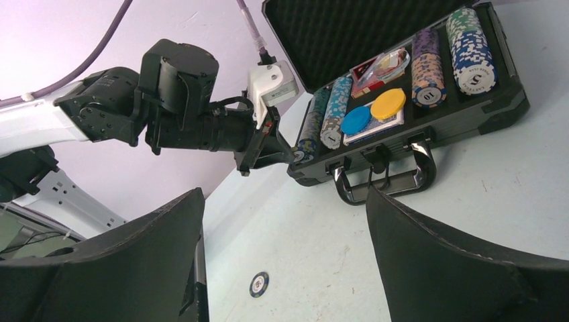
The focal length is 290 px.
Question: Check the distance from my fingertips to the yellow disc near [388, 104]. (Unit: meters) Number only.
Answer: 0.295

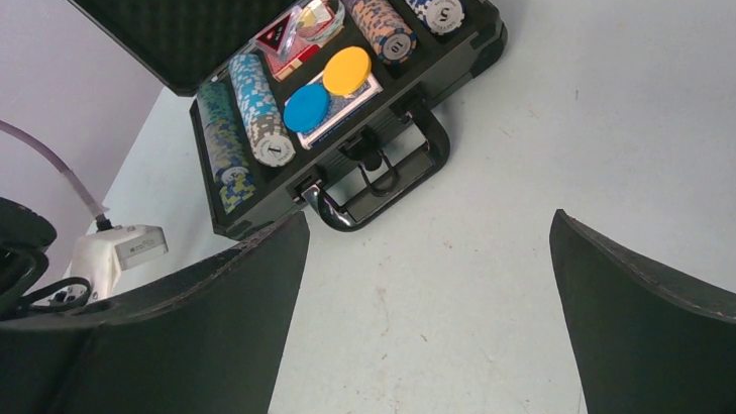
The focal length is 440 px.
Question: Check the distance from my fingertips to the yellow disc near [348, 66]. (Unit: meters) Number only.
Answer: 0.291

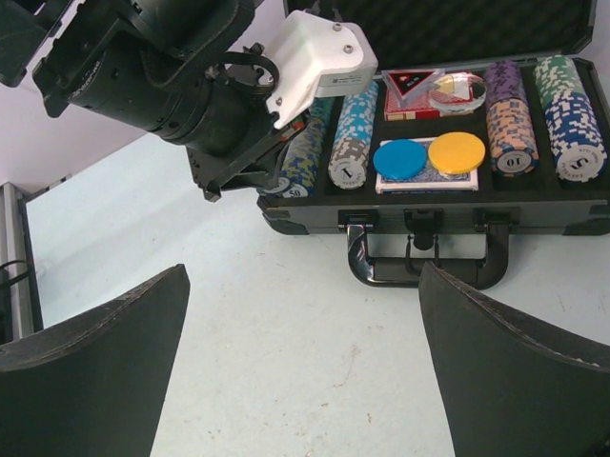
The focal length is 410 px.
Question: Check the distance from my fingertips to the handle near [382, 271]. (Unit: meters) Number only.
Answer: 0.237

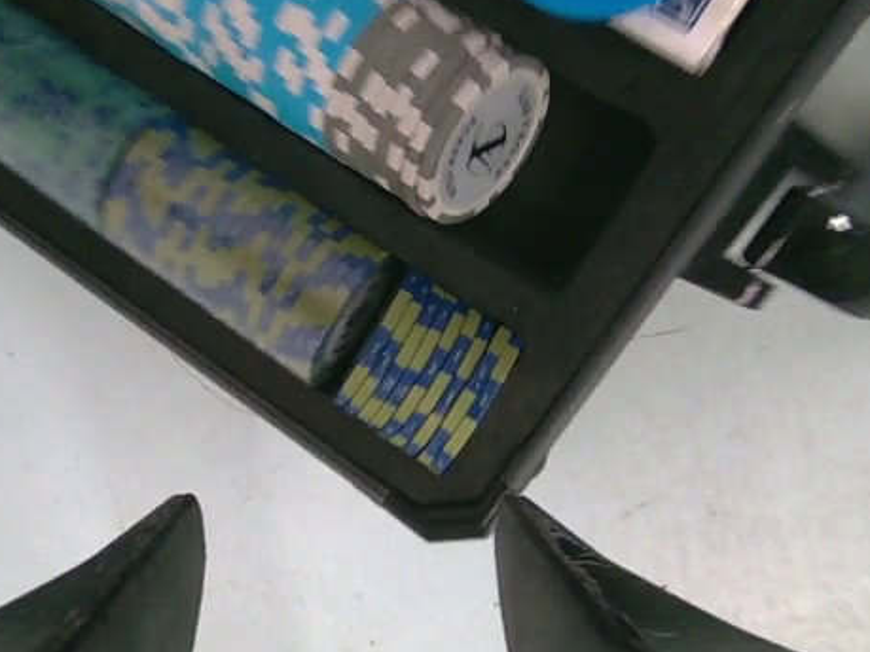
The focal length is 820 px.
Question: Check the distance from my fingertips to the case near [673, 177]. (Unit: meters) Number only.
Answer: 0.095

